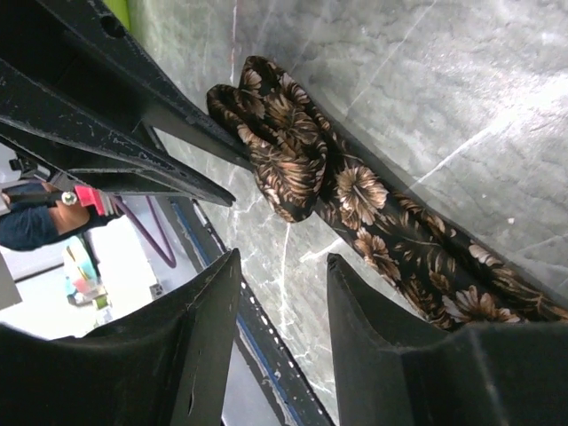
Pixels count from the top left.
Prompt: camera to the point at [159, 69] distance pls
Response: Approximately 16.4cm

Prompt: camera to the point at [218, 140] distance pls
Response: Approximately 17.2cm

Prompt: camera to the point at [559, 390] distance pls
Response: Approximately 2.9cm

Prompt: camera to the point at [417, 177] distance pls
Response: Approximately 13.3cm

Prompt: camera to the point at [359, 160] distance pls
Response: Approximately 14.7cm

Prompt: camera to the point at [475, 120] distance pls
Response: Approximately 10.8cm

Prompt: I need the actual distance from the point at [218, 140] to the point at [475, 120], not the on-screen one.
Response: Approximately 10.6cm

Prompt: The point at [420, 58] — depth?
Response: Approximately 11.7cm

